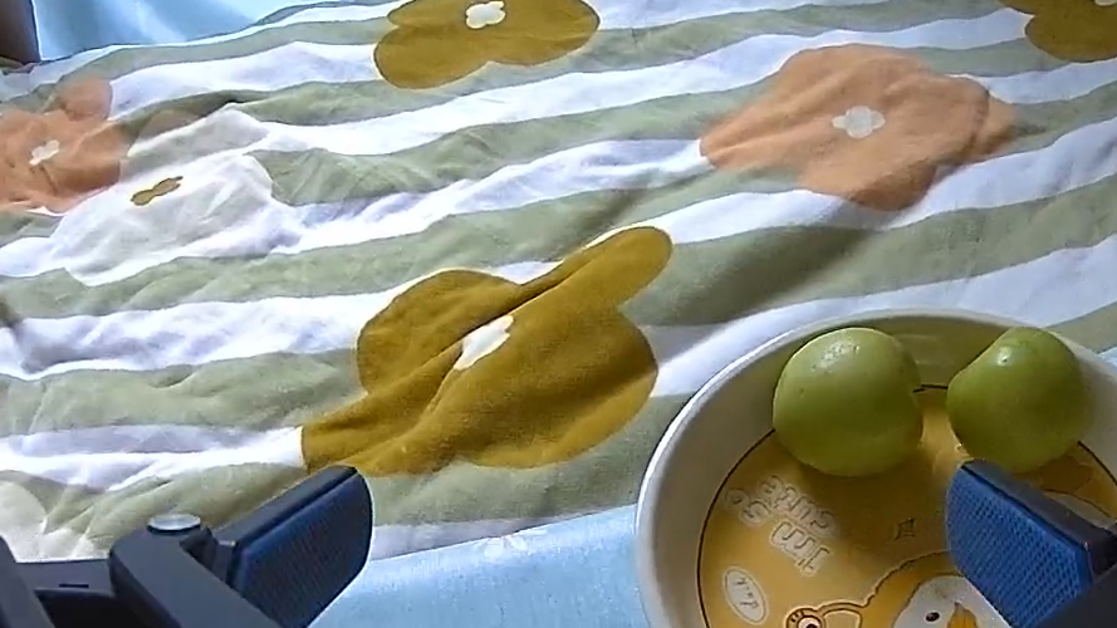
If the green apple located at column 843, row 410 were shoved to the left across the picture, would it head toward the edge or the middle?
Answer: the middle
Moving sideways, through which edge could the green apple leave the frame after the shorter trip: right or left?
Answer: right
